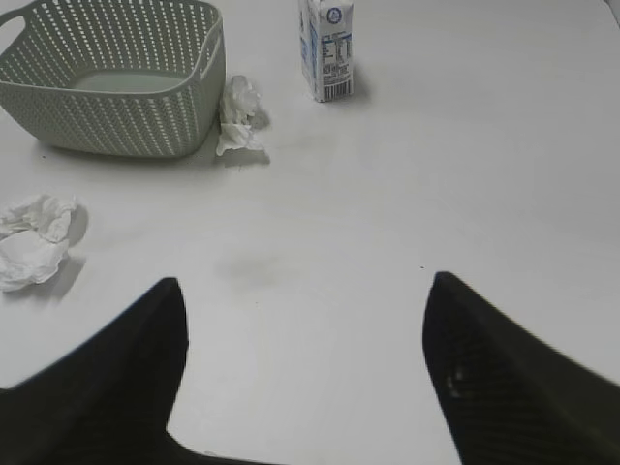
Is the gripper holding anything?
No, it's empty.

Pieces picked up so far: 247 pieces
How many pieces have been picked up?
247 pieces

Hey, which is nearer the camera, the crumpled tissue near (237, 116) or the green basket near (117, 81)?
The crumpled tissue is in front.

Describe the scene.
A grey-green basket, a tall printed carton and two crumpled white tissues sit on a white table. Dark, blurry gripper fingers reach in from the bottom of the view.

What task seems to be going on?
The gripper seems to be clearing up crumpled tissues, perhaps into the basket.

